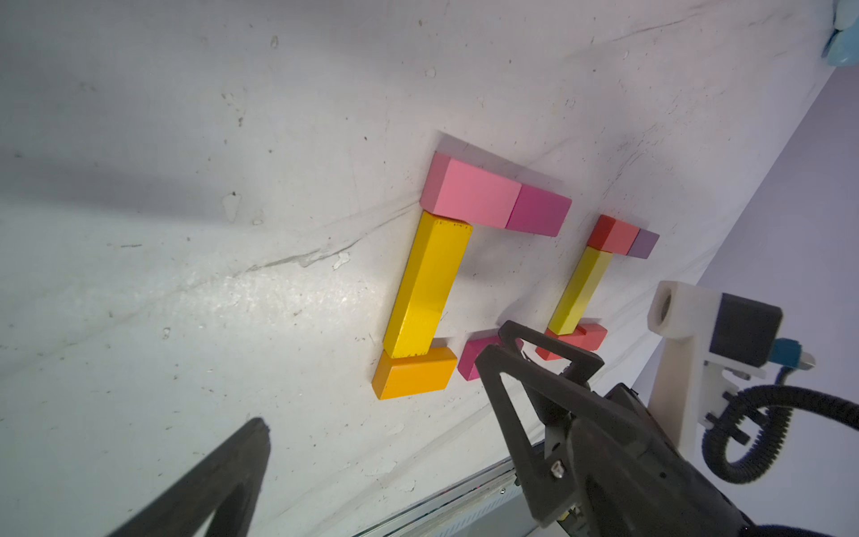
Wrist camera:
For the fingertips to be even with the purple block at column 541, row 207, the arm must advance 13.9 centimeters.
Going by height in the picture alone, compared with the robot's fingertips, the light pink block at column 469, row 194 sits higher.
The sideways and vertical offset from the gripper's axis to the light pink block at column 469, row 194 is 2.7 centimeters right and 4.4 centimeters up.
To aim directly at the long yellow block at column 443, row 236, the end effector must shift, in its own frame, up.
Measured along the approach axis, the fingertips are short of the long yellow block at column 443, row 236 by 9.9 centimeters.
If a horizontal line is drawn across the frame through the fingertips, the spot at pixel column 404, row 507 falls below it.
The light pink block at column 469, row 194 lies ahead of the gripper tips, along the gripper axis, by 10.5 centimeters.
